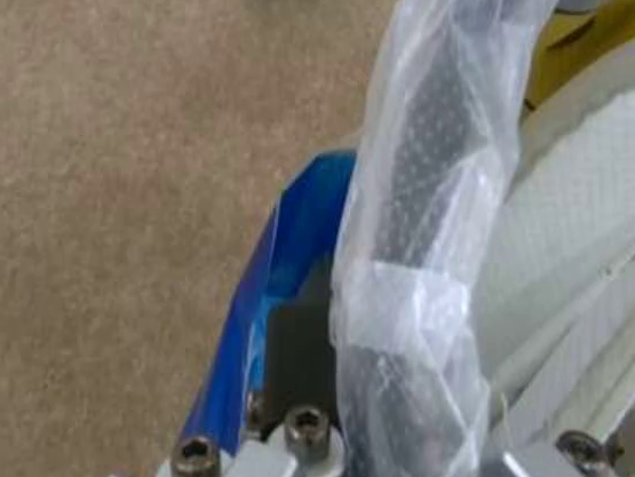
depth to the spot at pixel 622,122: 15 cm
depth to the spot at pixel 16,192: 41 cm
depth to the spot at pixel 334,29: 55 cm
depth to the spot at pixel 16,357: 37 cm
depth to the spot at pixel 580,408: 14 cm
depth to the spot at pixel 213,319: 42 cm
